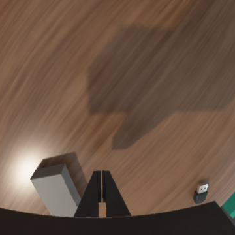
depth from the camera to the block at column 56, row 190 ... 13.1 centimetres.
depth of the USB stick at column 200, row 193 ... 16.7 centimetres.
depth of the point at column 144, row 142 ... 14.8 centimetres.
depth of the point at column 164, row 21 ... 12.3 centimetres.
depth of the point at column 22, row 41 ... 11.3 centimetres.
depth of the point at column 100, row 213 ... 16.5 centimetres.
